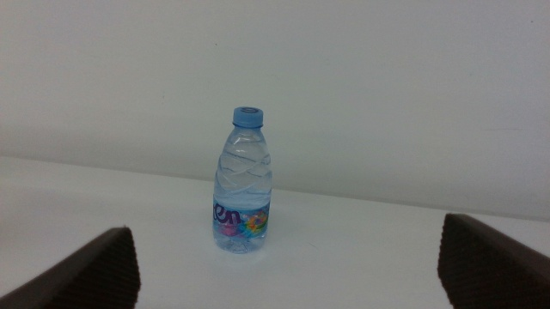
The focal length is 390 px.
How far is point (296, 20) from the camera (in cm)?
56.6
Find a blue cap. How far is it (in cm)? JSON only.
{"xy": [247, 116], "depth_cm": 39.4}
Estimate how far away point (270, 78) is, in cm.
60.1
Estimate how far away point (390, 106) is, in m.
0.605
